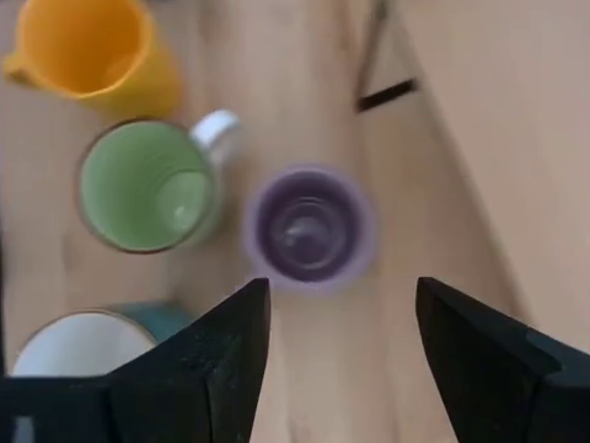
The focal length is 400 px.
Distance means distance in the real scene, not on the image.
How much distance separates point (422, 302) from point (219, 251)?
27.2cm

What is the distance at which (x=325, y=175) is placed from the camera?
9.88 inches

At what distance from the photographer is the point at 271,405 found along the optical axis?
34.1cm

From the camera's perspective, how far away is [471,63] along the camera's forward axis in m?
0.213

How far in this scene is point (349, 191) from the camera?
0.252 metres

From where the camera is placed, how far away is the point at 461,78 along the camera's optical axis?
0.212 metres

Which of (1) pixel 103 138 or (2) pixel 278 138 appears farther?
(2) pixel 278 138

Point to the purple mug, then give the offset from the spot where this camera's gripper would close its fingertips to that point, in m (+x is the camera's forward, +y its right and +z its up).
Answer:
(310, 230), offset (0.177, -0.004, 0.013)

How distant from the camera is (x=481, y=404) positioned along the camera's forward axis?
0.239 ft

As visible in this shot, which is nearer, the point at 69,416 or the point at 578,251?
the point at 69,416

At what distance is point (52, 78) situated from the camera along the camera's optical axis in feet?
0.942

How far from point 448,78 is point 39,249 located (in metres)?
0.357

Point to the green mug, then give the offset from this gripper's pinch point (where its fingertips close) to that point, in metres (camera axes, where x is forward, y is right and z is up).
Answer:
(150, 185), offset (0.214, -0.129, 0.048)

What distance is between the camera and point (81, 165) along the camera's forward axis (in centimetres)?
25.8

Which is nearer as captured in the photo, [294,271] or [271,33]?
[294,271]

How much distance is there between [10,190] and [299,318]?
28.3 centimetres

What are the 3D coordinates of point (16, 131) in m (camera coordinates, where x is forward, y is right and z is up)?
(0.372, -0.253, 0.082)

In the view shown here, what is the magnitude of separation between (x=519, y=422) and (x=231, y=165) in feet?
1.064

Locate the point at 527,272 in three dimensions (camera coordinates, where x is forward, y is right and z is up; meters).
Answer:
(0.202, 0.121, -0.027)
